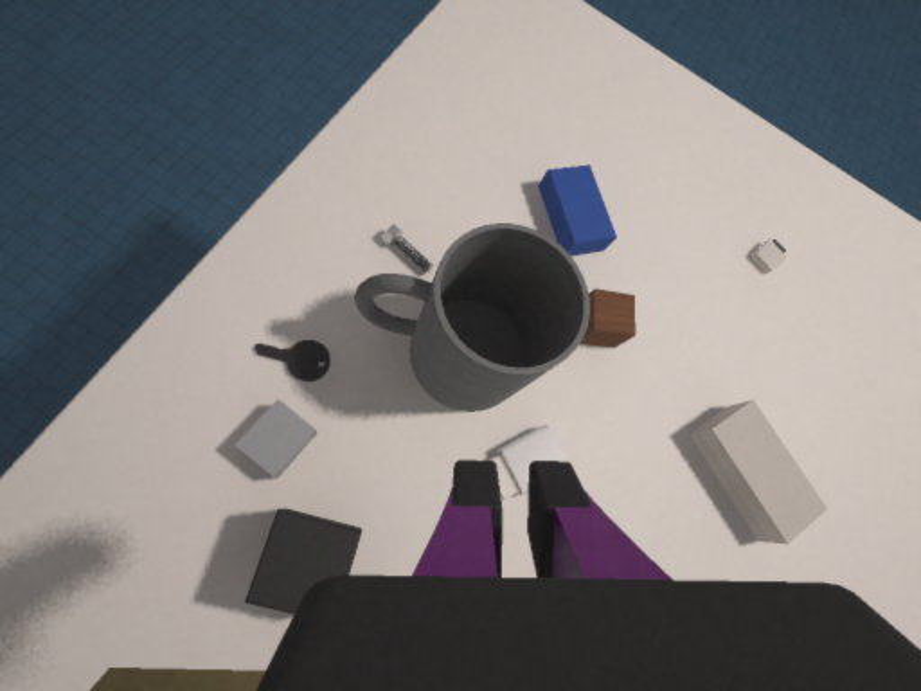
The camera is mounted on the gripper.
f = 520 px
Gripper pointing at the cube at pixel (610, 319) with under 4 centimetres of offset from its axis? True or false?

false

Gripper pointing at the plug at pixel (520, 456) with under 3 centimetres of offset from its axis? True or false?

false

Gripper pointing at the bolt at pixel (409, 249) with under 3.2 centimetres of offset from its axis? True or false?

false

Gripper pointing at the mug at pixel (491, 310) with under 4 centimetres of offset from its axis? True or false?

true

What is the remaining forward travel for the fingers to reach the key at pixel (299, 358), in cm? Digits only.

19

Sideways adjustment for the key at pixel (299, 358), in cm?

11 to the left

